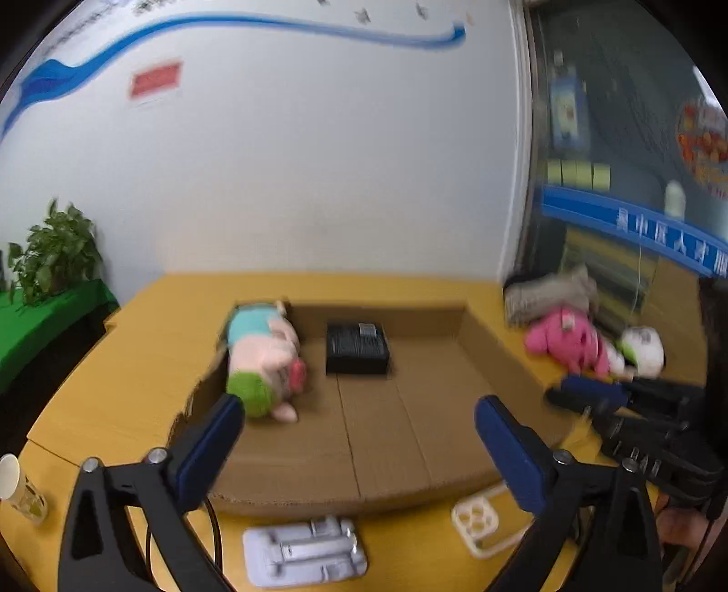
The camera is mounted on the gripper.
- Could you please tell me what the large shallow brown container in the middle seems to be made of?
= It seems to be made of cardboard.
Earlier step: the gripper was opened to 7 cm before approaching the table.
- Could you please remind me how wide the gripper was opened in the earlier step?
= 7 cm
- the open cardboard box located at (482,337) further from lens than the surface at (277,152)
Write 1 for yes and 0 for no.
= 0
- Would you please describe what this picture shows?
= A robot gripper with two dark fingers reaches over a yellow table holding a shallow open box with a plush toy and a small black box inside, with other items scattered around it.
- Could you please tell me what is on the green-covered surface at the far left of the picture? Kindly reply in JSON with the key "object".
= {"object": "leafy green plant"}
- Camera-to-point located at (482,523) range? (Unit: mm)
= 217
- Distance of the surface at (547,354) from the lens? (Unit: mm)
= 548
